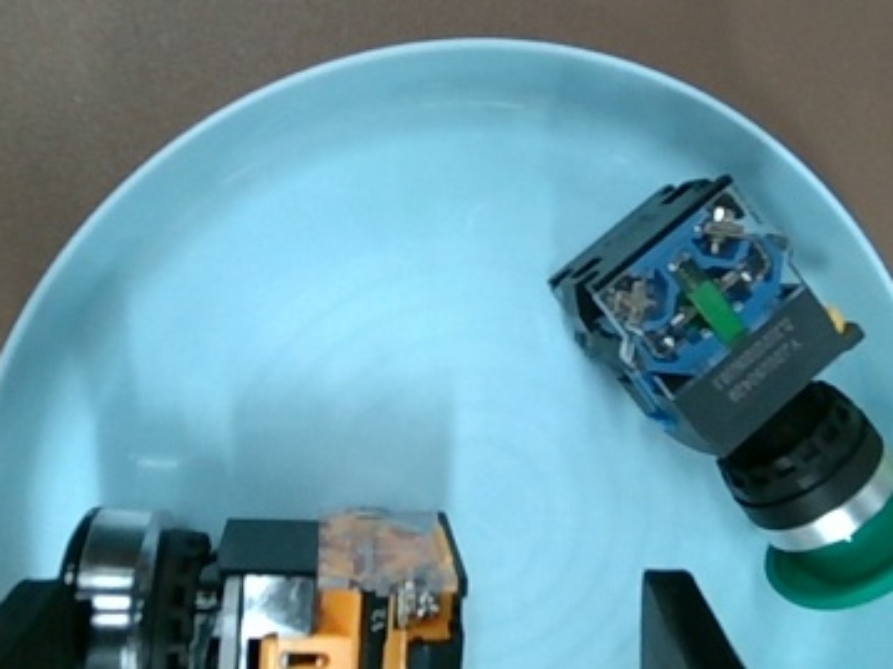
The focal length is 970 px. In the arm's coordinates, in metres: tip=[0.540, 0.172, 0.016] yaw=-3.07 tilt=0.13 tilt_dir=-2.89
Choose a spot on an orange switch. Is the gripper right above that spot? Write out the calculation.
Orange switch: pixel (304, 630)
Going straight down, the gripper lands at: (362, 597)
Gap right in the picture ~ -0.010 m
Gap up in the picture ~ 0.000 m
Picture right, in the arm's axes = (cos(yaw), sin(yaw)) = (cos(-3.07), sin(-3.07)) = (-0.997, -0.072)
Picture up, in the arm's axes = (-sin(yaw), cos(yaw)) = (0.072, -0.997)
Move = gap right * picture right + gap up * picture up = -0.010 * (-0.997, -0.072) + 0.000 * (0.072, -0.997) = (0.010, 0.001) m
Goal = tip + move = (0.540, 0.172) + (0.010, 0.001) = (0.550, 0.173) m
Length of the move = sqrt(0.010**2 + 0.001**2) = 0.010 m
Lined up (within 0.02 m)? 0.010 < 0.02, so yes
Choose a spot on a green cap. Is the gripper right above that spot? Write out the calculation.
Green cap: pixel (876, 548)
Going straight down, the gripper lands at: (362, 597)
Gap right in the picture ~ 0.092 m
Gap up in the picture ~ 0.003 m
Picture right, in the arm's axes = (cos(yaw), sin(yaw)) = (cos(-3.07), sin(-3.07)) = (-0.997, -0.072)
Picture up, in the arm's axes = (-sin(yaw), cos(yaw)) = (0.072, -0.997)
Move = gap right * picture right + gap up * picture up = 0.092 * (-0.997, -0.072) + 0.003 * (0.072, -0.997) = (-0.092, -0.010) m
Goal = tip + move = (0.540, 0.172) + (-0.092, -0.010) = (0.448, 0.162) m
Length of the move = sqrt((-0.092)**2 + (-0.010)**2) = 0.093 m
Lined up (within 0.02 m)? 0.093 >= 0.02, so no
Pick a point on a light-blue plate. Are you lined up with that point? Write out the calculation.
Light-blue plate: pixel (289, 297)
Going straight down, the gripper lands at: (362, 597)
Gap right in the picture ~ -0.012 m
Gap up in the picture ~ 0.049 m
Picture right, in the arm's axes = (cos(yaw), sin(yaw)) = (cos(-3.07), sin(-3.07)) = (-0.997, -0.072)
Picture up, in the arm's axes = (-sin(yaw), cos(yaw)) = (0.072, -0.997)
Move = gap right * picture right + gap up * picture up = -0.012 * (-0.997, -0.072) + 0.049 * (0.072, -0.997) = (0.015, -0.048) m
Goal = tip + move = (0.540, 0.172) + (0.015, -0.048) = (0.555, 0.124) m
Length of the move = sqrt(0.015**2 + (-0.048)**2) = 0.050 m
Lined up (within 0.02 m)? 0.050 >= 0.02, so no
